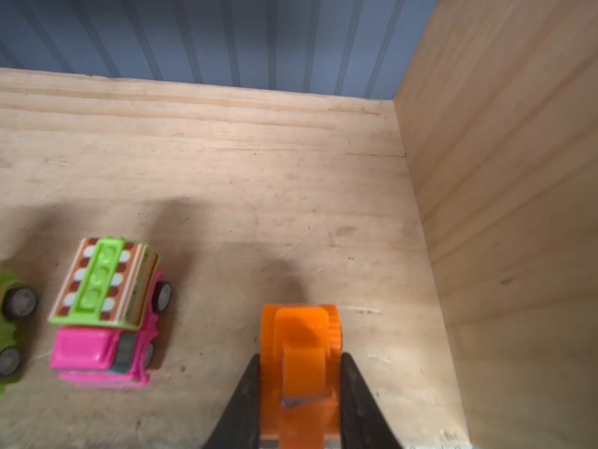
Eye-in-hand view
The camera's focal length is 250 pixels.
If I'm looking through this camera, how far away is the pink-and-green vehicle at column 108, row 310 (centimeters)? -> 8.8
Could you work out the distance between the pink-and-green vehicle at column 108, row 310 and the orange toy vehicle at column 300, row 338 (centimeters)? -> 6.7
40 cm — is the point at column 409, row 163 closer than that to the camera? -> yes
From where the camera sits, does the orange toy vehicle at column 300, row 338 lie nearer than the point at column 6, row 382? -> yes
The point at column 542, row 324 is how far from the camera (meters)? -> 0.077
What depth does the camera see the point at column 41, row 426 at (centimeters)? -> 9.8
